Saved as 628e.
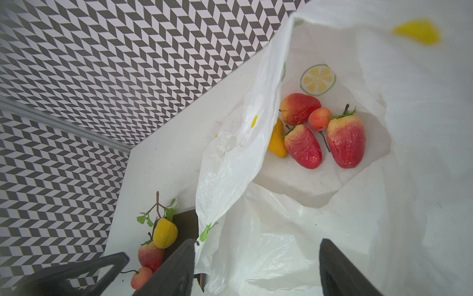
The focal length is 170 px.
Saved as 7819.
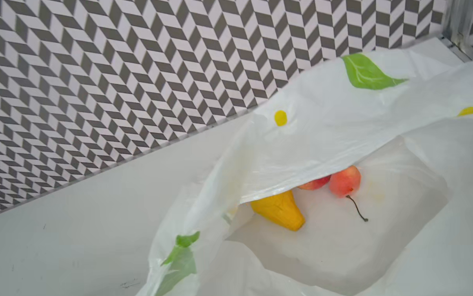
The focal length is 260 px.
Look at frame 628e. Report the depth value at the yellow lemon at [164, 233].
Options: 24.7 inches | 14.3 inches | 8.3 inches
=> 14.3 inches
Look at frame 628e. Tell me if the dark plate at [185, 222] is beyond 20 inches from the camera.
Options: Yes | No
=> No
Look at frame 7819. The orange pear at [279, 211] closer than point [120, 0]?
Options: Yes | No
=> Yes
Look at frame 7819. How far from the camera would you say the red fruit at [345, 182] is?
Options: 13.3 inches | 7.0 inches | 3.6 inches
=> 13.3 inches
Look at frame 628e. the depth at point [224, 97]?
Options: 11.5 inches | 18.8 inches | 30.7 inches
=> 18.8 inches
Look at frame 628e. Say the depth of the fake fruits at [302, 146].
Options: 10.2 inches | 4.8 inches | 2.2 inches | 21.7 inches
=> 10.2 inches
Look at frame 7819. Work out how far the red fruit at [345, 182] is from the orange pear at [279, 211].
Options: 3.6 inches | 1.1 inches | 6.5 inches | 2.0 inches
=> 3.6 inches
